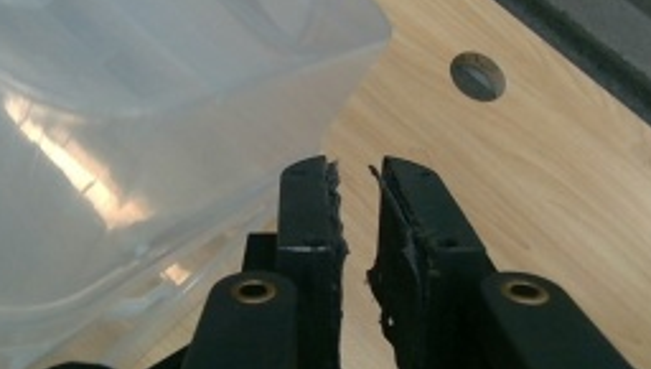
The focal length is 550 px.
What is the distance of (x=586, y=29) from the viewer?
55.41 inches

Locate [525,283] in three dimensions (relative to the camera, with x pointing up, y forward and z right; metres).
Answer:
(-0.014, 0.077, 0.027)

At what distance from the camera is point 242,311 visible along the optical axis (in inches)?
2.72

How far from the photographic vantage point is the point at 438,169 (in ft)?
1.36

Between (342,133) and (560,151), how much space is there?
18.2 cm

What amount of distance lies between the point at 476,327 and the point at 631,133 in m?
0.47

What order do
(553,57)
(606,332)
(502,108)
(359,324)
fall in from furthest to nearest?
(553,57) > (502,108) > (606,332) > (359,324)

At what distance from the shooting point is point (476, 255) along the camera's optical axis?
81 millimetres

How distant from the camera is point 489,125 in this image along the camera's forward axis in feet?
1.45

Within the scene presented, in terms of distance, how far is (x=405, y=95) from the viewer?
0.44 m

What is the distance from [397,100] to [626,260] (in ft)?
0.69

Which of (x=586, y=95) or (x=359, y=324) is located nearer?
(x=359, y=324)

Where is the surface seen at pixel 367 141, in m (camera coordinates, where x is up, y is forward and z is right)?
(0.032, 0.411, 0.031)

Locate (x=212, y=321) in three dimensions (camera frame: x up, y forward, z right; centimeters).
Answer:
(-1.7, 6.7, -1.4)

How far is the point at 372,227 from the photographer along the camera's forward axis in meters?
0.38

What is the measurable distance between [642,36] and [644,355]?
130.6 cm

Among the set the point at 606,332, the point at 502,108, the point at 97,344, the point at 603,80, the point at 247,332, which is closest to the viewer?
the point at 247,332

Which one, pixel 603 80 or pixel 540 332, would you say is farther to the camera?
pixel 603 80

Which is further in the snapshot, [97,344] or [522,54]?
[522,54]

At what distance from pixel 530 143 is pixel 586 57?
1079mm

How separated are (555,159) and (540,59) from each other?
98mm

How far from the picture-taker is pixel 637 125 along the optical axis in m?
0.48

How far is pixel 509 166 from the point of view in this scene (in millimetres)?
432
